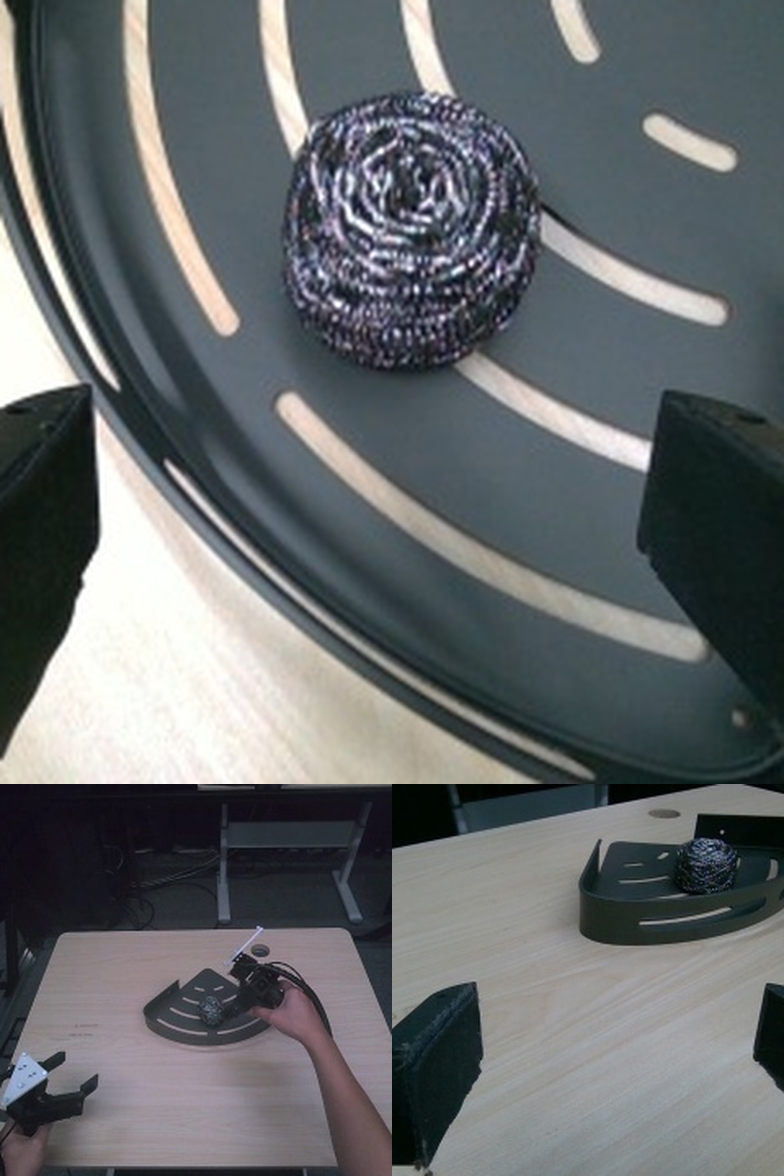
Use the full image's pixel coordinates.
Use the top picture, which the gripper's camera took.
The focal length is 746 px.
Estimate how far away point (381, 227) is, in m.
0.15
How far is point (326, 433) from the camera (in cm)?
18.9
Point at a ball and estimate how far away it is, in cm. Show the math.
Location: (413, 224)
Edge pixels: (413, 90), (413, 368)
Size in the image = 368 - 90 = 278 px
Physical size ≈ 6.1 cm
Depth = focal length * physical size / size in the image = 746 * 6.1 / 278 = 16.4 cm
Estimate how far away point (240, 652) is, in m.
0.18
